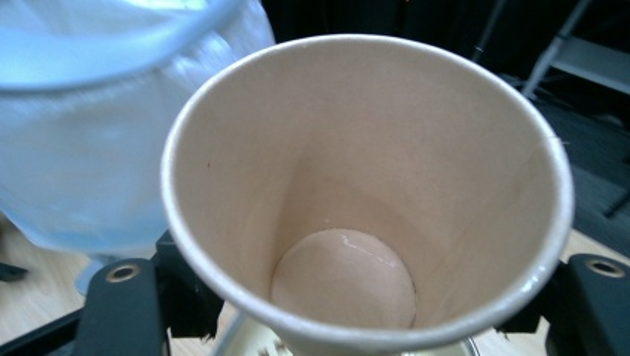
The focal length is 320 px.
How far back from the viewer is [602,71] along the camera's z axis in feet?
4.881

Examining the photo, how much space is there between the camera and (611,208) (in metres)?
1.305

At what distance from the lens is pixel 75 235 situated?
0.216 m

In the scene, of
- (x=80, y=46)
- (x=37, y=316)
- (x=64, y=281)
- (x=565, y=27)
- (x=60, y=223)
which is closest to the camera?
(x=80, y=46)

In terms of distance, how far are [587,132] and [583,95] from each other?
23.5 cm

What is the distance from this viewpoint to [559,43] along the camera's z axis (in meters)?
1.534

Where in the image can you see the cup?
(364, 195)

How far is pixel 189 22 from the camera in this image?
0.183 meters

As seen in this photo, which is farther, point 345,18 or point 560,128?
point 560,128

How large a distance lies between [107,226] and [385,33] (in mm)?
1634

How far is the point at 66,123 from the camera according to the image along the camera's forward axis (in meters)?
0.157

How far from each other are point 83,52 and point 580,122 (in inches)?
88.53

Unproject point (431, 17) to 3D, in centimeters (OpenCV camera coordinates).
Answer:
(65.0, -89.3, 178.2)

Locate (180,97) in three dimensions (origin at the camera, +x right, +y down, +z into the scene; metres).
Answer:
(-0.073, -0.044, 0.176)

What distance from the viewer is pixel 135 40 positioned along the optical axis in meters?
0.165

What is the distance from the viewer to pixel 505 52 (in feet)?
6.253

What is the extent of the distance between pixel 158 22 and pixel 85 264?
25.7cm

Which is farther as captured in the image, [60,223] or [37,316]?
[37,316]
